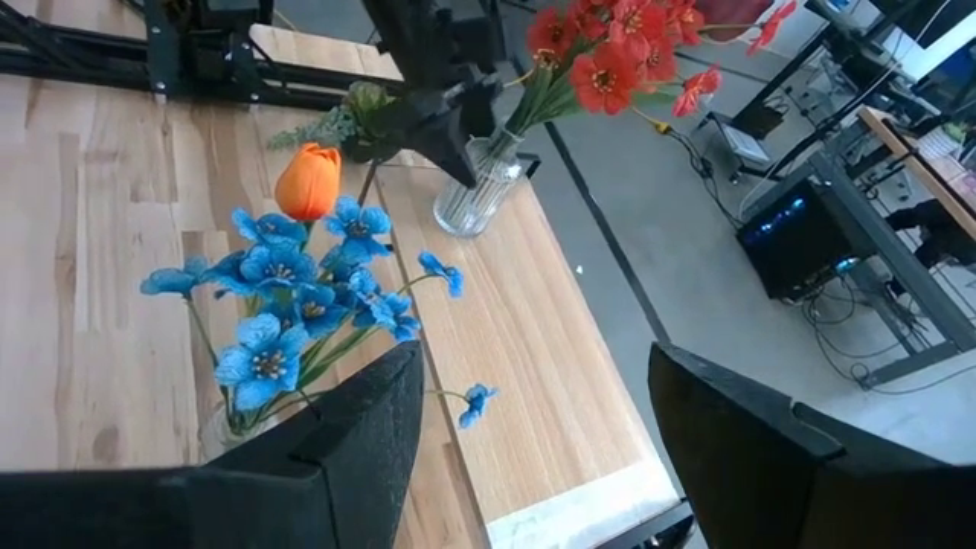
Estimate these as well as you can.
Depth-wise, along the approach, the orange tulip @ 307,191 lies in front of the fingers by 17.4 cm.
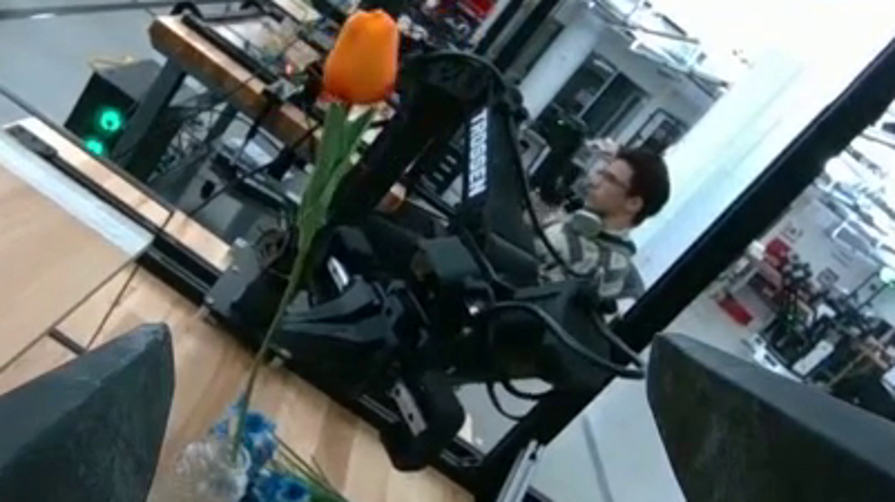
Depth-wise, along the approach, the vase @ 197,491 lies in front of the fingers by 31.6 cm.
